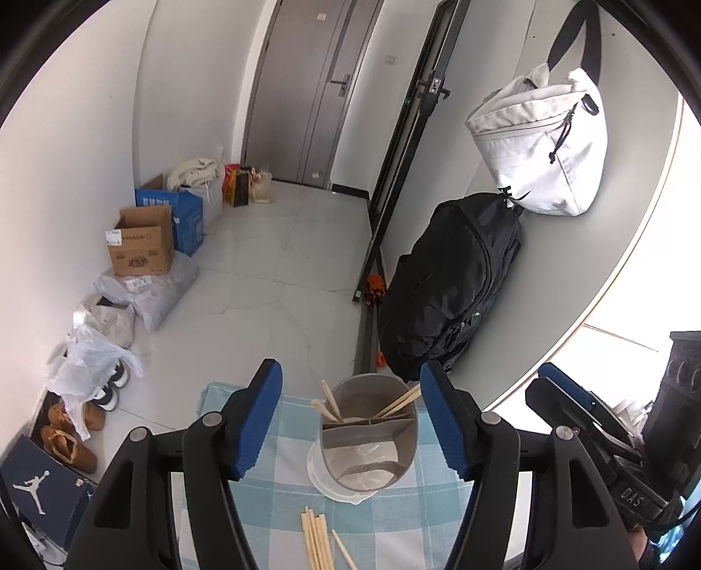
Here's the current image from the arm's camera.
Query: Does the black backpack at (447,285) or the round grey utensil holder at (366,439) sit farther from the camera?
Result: The black backpack
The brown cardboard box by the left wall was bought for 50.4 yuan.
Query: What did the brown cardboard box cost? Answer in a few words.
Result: 50.4 yuan
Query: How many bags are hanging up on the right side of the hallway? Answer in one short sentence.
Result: Two bags are hanging there.
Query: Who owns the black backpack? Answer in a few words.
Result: Can't tell from the photo.
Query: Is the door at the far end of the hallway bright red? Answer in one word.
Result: No
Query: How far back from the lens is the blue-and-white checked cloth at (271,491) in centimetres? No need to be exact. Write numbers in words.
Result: Twenty-nine centimetres
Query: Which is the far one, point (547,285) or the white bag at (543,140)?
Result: Point (547,285)
